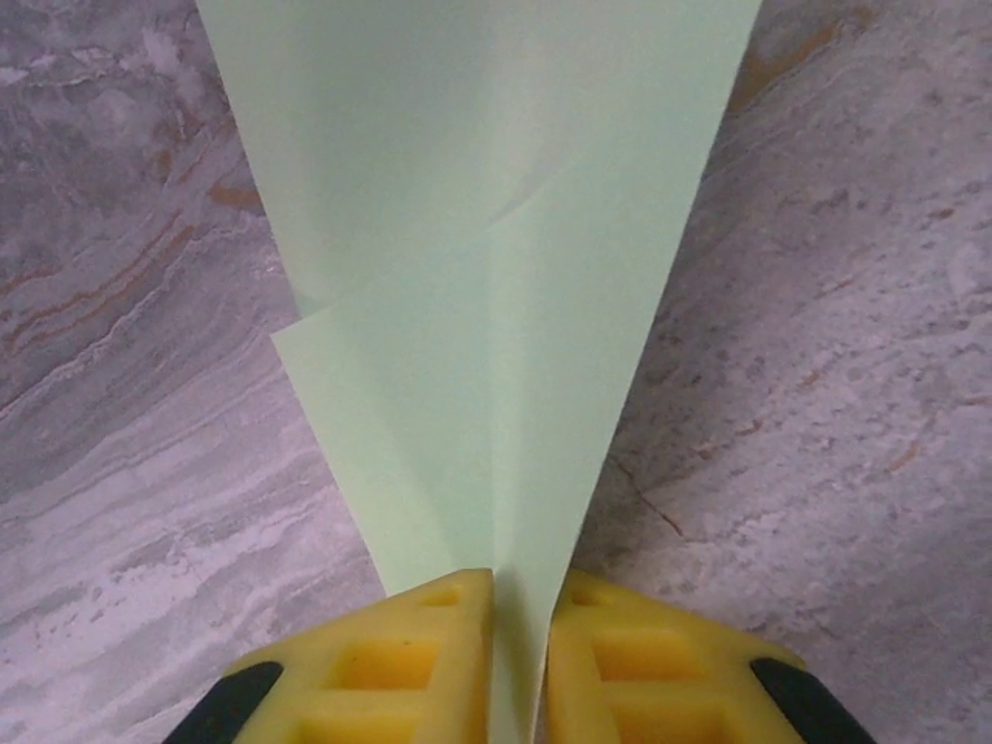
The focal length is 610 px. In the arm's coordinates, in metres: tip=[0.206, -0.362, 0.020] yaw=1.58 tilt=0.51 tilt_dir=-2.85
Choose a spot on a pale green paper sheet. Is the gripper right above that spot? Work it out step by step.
Pale green paper sheet: pixel (476, 169)
Where the gripper would land: (512, 601)
Gap right in the image ≈ -0.004 m
Gap up in the image ≈ 0.066 m
Image right, in the arm's axes = (cos(yaw), sin(yaw)) = (cos(1.58), sin(1.58)) = (-0.009, 1.000)
Image up, in the arm's axes = (-sin(yaw), cos(yaw)) = (-1.000, -0.009)
Move = gap right × image right + gap up × image up = -0.004 × (-0.009, 1.000) + 0.066 × (-1.000, -0.009) = (-0.066, -0.005) m
Goal = tip + move = (0.206, -0.362) + (-0.066, -0.005) = (0.140, -0.367) m
Length of the move = √((-0.066)² + (-0.005)²) = 0.066 m
Lined up (within 0.02 m)? 0.066 ≥ 0.02, so no
